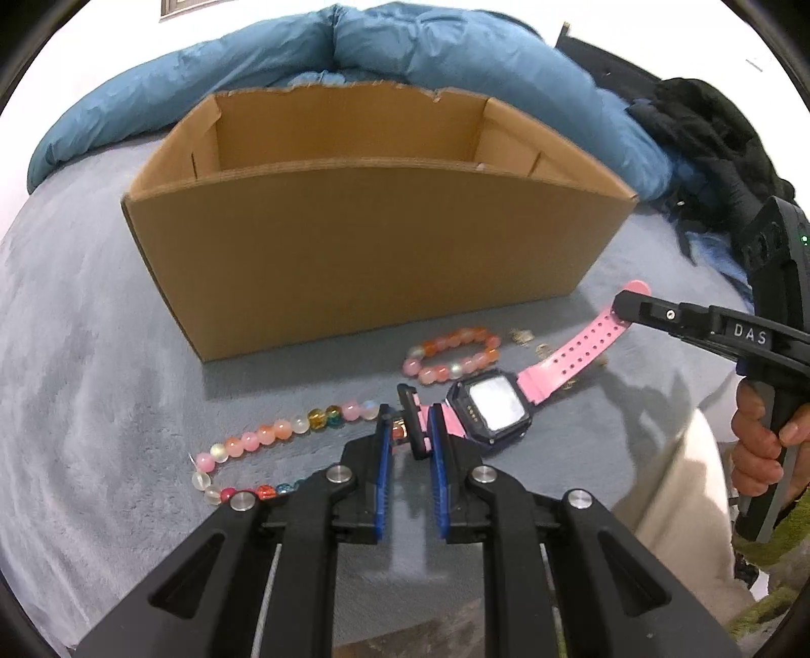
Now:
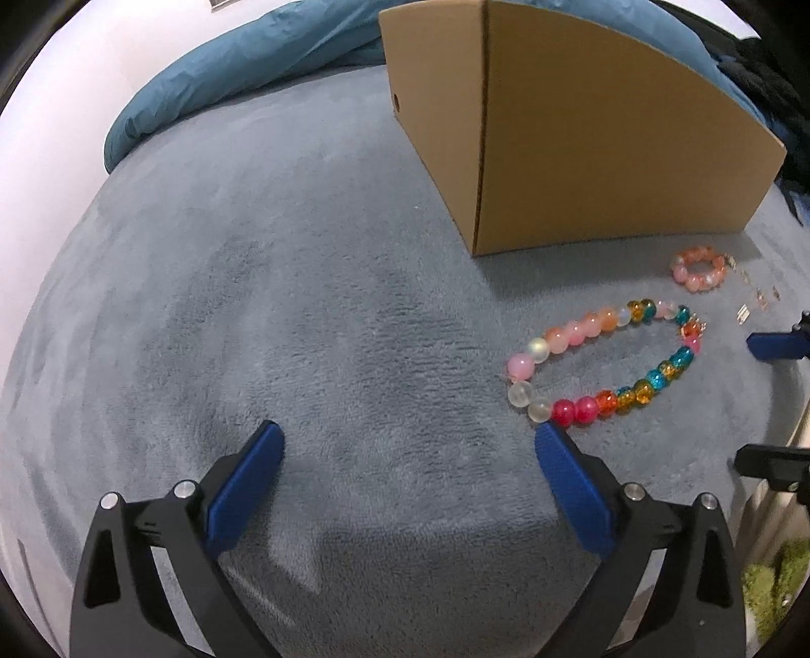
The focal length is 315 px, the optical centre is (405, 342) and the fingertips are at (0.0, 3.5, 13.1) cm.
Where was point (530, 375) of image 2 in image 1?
[211, 469]
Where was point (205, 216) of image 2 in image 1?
[69, 292]
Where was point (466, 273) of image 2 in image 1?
[194, 377]
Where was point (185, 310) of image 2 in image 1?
[47, 383]
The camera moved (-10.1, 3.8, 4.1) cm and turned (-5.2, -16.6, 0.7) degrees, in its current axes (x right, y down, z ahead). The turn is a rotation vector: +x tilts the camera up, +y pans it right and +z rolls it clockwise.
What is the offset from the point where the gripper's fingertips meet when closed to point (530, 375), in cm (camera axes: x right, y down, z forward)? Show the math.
Same point in image 1: (211, 469)
Lens distortion: too large to triangulate
Depth by eye ≈ 11.2 cm
Right of the camera ≈ 4.7 cm
Down from the camera ≈ 1.3 cm
Offset = (right, down, depth) − fingertips = (4.7, 1.3, 11.2) − (0.0, 3.5, 13.1) = (4.7, -2.2, -1.9) cm
Between the fingers? no
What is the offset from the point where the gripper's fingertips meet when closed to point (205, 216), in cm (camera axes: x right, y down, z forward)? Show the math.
Same point in image 1: (69, 292)
Lens distortion: too large to triangulate
Depth by eye ≈ 19.8 cm
Right of the camera ≈ -15.8 cm
Down from the camera ≈ -10.0 cm
Offset = (right, down, depth) − fingertips = (-15.8, -10.0, 19.8) − (0.0, 3.5, 13.1) = (-15.8, -13.5, 6.7) cm
Between the fingers? no
